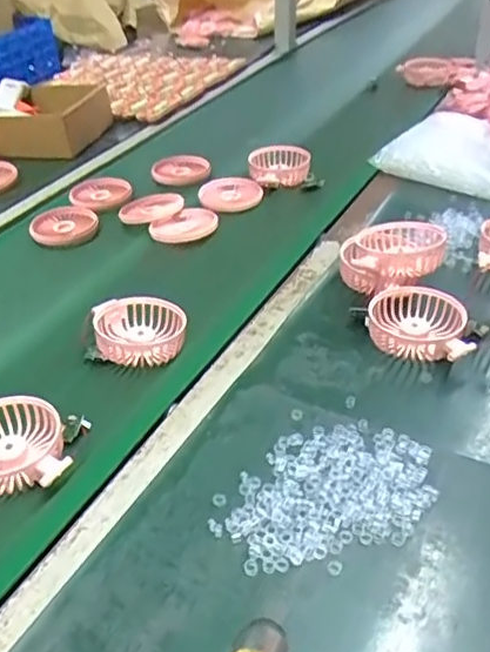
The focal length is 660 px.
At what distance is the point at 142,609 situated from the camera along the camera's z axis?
0.414 m

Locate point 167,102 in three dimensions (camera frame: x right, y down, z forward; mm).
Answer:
(-140, -401, 1198)

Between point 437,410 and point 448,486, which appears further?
point 437,410

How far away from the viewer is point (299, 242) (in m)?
0.979

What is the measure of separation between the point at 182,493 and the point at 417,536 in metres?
0.172

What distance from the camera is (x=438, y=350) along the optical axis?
600 millimetres

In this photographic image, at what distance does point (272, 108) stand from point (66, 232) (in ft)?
2.947

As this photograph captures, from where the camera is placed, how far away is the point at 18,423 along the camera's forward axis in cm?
55.7

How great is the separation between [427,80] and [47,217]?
0.804 meters

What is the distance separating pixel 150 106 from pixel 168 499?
898mm

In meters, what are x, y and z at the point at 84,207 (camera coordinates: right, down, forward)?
(-0.220, -0.161, 0.898)

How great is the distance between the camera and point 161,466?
20.48 inches

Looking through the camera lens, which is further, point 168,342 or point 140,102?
point 140,102

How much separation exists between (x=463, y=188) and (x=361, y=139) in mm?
563

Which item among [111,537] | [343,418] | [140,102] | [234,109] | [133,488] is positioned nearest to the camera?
[111,537]

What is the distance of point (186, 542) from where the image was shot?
45.4 cm

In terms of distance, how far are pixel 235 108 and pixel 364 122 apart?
0.334m

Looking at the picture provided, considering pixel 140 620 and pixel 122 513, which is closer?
pixel 140 620

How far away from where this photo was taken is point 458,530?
46.0cm

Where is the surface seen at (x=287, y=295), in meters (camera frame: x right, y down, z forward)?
(0.046, -0.033, 0.718)

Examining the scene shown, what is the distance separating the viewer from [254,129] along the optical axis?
5.300ft

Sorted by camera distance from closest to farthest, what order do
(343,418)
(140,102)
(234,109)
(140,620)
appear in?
(140,620) → (343,418) → (140,102) → (234,109)

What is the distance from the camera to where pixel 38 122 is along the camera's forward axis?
1.016m
